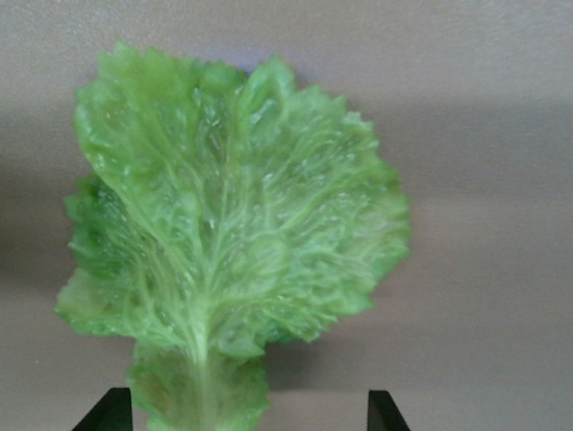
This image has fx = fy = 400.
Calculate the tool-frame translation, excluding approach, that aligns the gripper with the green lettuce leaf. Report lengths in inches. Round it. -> Left 0 inches, up 3 inches
